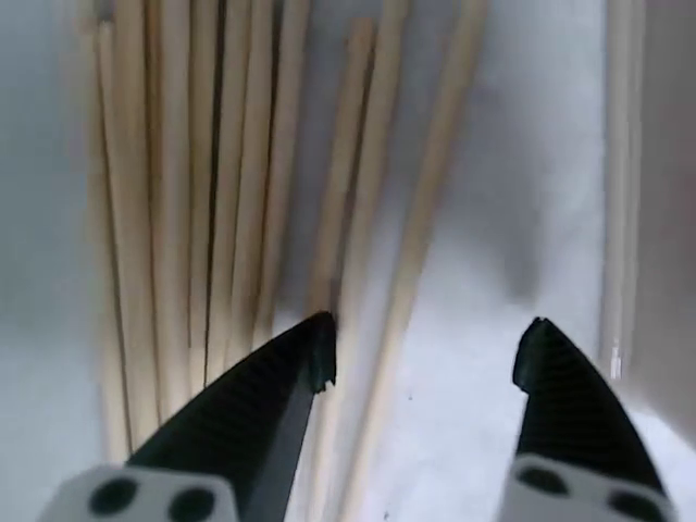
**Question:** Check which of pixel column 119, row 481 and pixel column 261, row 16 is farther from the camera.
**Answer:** pixel column 261, row 16

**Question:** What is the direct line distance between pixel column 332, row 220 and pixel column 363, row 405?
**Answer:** 5.9 cm

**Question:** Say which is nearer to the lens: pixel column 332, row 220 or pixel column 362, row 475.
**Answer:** pixel column 332, row 220

